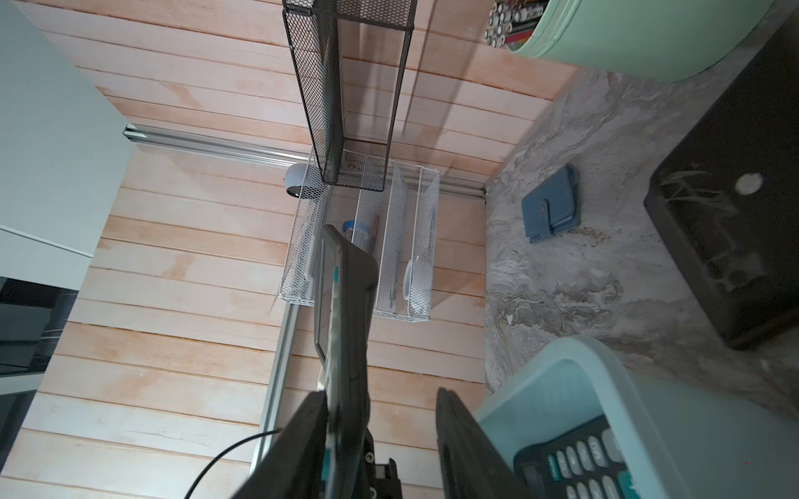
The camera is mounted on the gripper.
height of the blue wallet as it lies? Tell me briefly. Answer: Its top is 20 mm up.
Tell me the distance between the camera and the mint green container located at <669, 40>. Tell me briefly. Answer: Somewhere near 227 mm.
